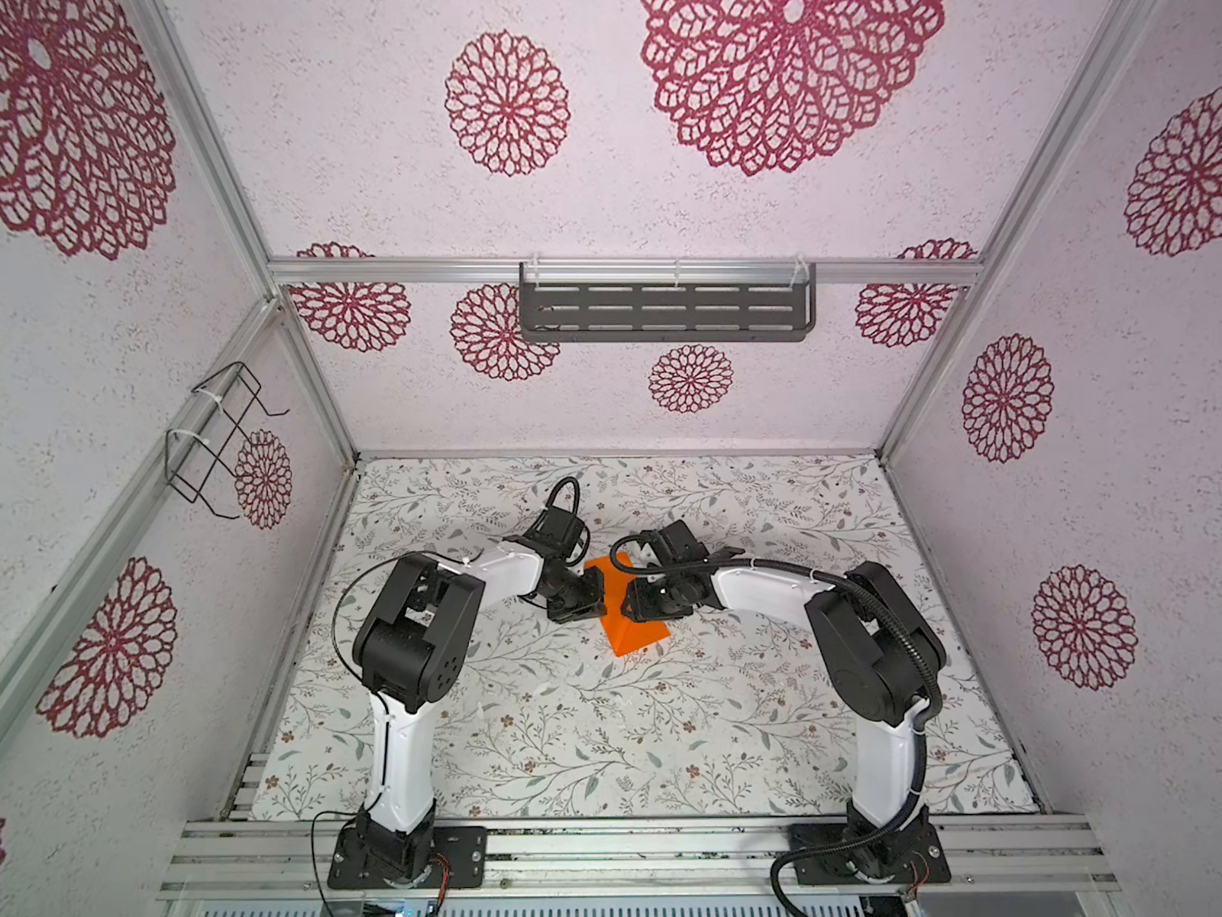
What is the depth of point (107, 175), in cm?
65.2
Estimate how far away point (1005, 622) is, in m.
0.940
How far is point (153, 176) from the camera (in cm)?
72.4
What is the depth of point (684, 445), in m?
1.271
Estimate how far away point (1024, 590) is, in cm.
89.7
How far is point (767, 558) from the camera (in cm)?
107.2
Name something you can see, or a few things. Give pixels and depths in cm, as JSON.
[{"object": "aluminium front rail frame", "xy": [260, 857], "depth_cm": 77.0}]
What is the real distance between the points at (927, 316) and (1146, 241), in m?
0.348
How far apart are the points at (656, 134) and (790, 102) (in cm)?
18.6
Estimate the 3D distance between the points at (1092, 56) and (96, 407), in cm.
129.7
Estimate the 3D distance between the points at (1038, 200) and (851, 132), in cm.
30.9
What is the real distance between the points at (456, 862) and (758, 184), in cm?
105.4
